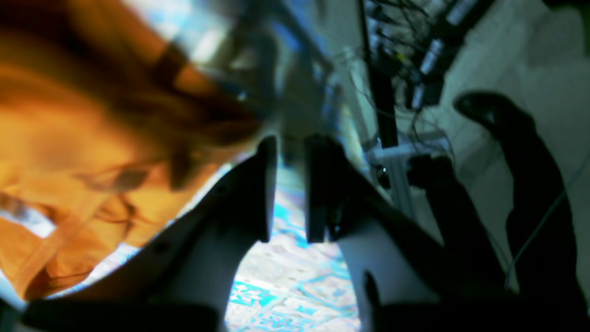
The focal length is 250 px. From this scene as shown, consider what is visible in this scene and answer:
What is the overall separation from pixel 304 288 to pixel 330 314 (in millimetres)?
87

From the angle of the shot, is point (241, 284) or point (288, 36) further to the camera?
point (241, 284)

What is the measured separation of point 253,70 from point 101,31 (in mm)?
59

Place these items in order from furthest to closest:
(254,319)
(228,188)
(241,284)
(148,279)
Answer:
(254,319)
(241,284)
(228,188)
(148,279)

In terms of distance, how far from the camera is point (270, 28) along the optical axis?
3.86 inches

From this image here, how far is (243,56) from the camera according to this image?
0.105m

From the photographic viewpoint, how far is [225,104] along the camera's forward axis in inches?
4.50

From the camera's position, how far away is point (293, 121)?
12.6cm

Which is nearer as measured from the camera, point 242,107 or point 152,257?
point 152,257

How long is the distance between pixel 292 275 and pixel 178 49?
21.6 centimetres

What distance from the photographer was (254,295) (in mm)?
311

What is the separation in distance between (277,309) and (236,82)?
322 millimetres

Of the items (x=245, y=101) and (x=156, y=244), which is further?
(x=245, y=101)

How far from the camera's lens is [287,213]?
166mm

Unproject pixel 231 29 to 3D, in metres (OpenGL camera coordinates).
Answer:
(-0.027, 0.054, -0.097)

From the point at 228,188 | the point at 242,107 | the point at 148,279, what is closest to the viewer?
the point at 148,279

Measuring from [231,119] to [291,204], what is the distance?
0.067m

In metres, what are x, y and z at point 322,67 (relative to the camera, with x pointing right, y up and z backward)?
(0.010, 0.045, -0.111)

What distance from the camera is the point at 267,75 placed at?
0.366 ft

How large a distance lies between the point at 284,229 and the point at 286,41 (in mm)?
126

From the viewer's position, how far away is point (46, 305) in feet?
0.132

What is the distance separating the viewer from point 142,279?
0.173ft

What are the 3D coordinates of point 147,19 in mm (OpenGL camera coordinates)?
(-59, 58, -96)
